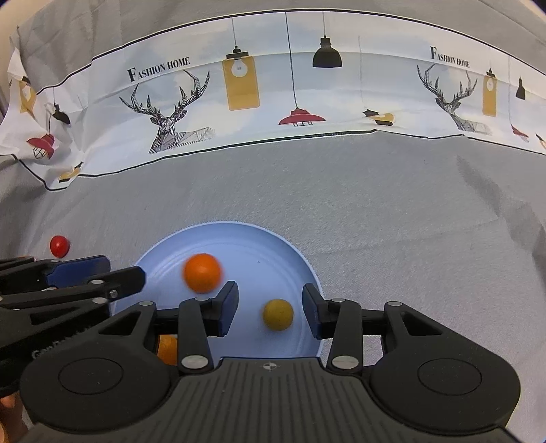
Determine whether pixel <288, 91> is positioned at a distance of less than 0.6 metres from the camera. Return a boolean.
true

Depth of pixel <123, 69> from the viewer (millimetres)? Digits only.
369

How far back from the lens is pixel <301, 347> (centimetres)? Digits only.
19.7

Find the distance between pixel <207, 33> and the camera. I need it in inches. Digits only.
14.2

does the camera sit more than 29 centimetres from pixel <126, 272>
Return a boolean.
false

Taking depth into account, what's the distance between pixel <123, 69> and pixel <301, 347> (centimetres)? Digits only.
55.0

